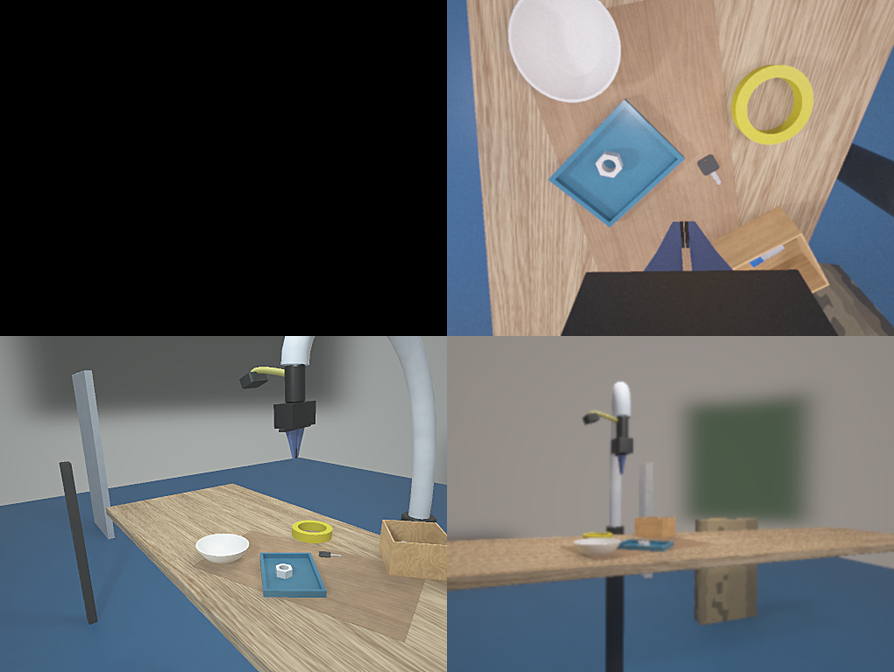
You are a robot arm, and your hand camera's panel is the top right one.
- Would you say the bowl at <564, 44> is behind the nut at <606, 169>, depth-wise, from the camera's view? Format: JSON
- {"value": false}
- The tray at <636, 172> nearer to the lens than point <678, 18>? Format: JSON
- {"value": false}
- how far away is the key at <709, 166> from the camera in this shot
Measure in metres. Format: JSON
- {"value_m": 0.417}
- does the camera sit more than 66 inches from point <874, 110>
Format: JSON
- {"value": false}
